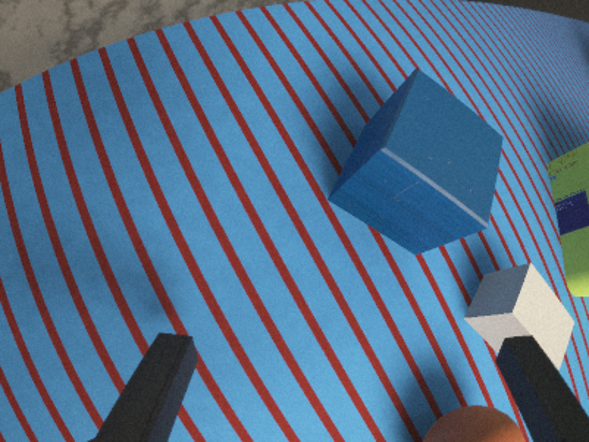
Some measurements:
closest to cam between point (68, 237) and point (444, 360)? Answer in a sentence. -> It's point (68, 237).
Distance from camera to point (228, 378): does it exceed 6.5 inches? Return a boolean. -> False
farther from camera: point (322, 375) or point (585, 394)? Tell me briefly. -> Probably point (585, 394).
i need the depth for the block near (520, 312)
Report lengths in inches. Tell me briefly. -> Roughly 4.5 inches from the viewpoint.
